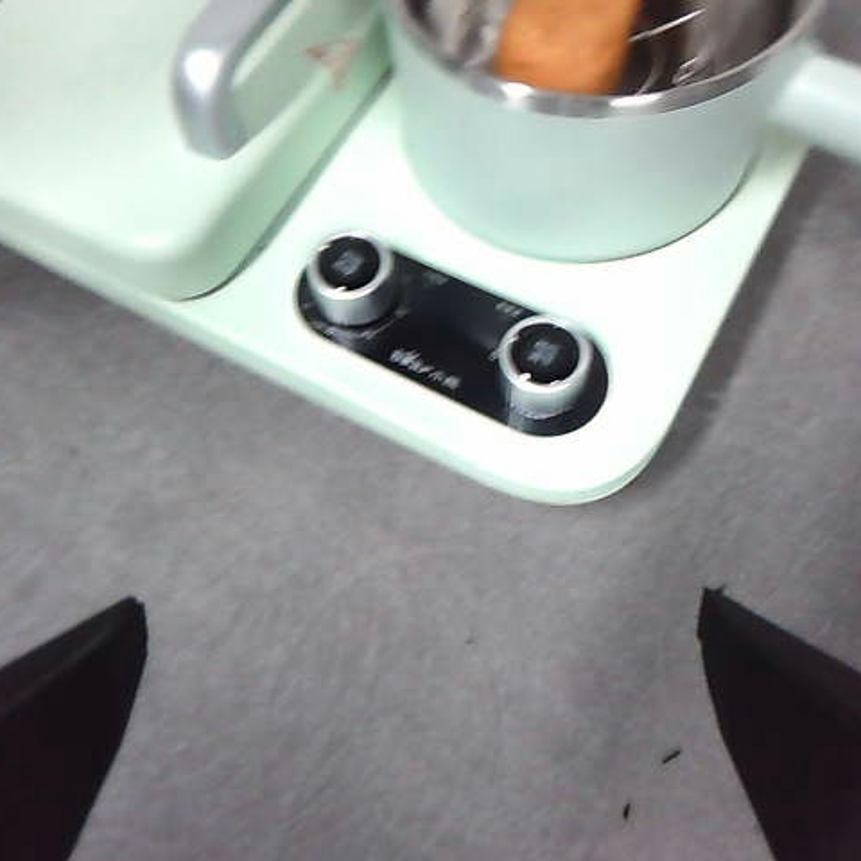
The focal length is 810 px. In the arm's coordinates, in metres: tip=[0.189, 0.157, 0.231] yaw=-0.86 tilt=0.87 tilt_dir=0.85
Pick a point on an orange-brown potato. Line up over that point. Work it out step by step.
Orange-brown potato: at (567, 42)
Where the gripper would land: (501, 764)
Error right in the picture ≈ 0.038 m
Error up in the picture ≈ 0.223 m
Picture right, in the arm's axes = (cos(yaw), sin(yaw)) = (cos(-0.86), sin(-0.86)) = (0.652, -0.758)
Picture up, in the arm's axes = (-sin(yaw), cos(yaw)) = (0.758, 0.652)
Move = error right * picture right + error up * picture up = 0.038 * (0.652, -0.758) + 0.223 * (0.758, 0.652) = (0.194, 0.117) m
Goal = tip + move = (0.189, 0.157) + (0.194, 0.117) = (0.383, 0.274) m
Length of the move = sqrt(0.194^2 + 0.117^2) = 0.227 m
Lined up before moving (within 0.02 m)? 0.227 >= 0.02, so no
